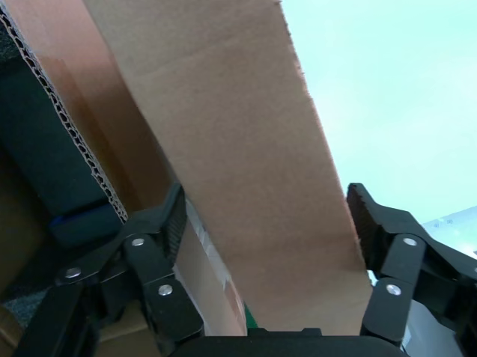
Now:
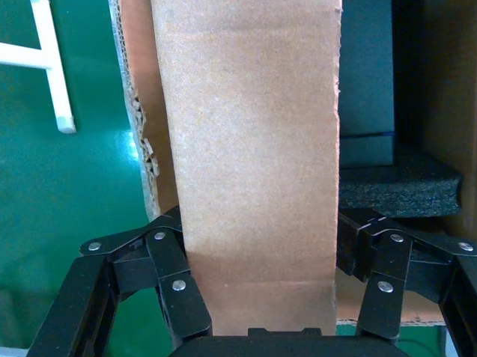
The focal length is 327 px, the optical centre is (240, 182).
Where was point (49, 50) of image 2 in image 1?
out of view
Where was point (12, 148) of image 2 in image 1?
out of view
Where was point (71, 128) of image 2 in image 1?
out of view
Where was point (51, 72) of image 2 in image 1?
out of view
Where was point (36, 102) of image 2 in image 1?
out of view
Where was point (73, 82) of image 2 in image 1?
out of view
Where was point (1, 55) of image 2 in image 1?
out of view
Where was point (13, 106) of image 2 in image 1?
out of view
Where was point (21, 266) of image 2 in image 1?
out of view
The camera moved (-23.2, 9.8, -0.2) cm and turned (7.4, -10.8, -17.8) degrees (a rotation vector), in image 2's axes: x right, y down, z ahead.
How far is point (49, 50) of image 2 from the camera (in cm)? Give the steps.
In image 1: out of view, so can't triangulate
Depth ≈ 115.6 cm
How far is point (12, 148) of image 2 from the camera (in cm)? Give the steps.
In image 1: out of view, so can't triangulate
Depth ≈ 133.8 cm
